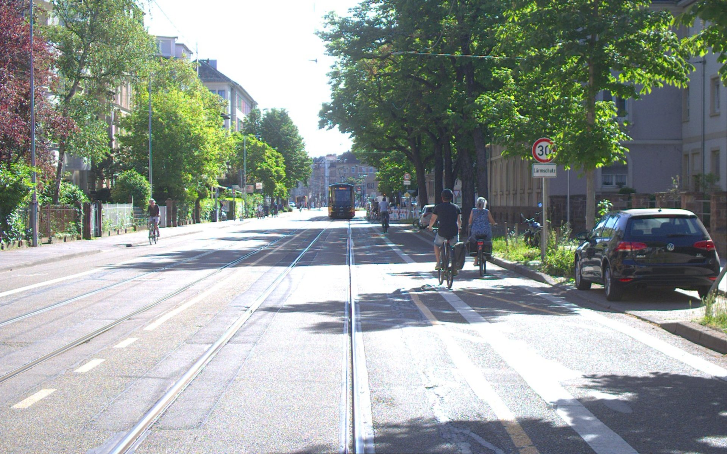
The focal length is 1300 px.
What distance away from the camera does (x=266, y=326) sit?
50.7 ft

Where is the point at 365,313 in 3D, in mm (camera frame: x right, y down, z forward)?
(63, 1196, 17159)

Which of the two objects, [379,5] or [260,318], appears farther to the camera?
[379,5]

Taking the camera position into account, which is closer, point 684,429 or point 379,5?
point 684,429

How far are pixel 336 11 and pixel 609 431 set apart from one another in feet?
141

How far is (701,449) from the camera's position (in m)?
7.94

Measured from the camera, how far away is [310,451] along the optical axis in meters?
7.71

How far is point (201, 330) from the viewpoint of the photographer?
1496 cm

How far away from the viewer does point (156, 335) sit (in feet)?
46.9

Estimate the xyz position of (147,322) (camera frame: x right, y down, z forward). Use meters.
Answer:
(-2.58, 1.20, 15.69)

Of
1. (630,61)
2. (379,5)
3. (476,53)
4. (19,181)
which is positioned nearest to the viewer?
(630,61)

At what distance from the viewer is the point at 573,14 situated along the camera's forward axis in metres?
26.1

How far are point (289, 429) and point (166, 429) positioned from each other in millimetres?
798

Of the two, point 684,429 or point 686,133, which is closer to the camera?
point 684,429

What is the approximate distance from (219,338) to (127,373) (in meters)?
3.10

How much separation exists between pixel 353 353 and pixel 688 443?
5232mm

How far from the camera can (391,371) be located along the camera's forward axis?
11377 millimetres

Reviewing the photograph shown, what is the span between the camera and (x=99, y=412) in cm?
901

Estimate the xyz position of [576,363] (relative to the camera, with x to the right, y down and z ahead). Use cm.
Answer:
(202, 131, 1214)

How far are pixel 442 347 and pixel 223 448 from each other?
5.77 metres

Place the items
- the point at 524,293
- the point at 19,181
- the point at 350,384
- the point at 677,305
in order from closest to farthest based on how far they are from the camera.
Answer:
the point at 350,384
the point at 677,305
the point at 524,293
the point at 19,181

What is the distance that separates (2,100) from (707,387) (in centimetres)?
3353

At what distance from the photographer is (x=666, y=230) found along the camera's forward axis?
20.3 metres
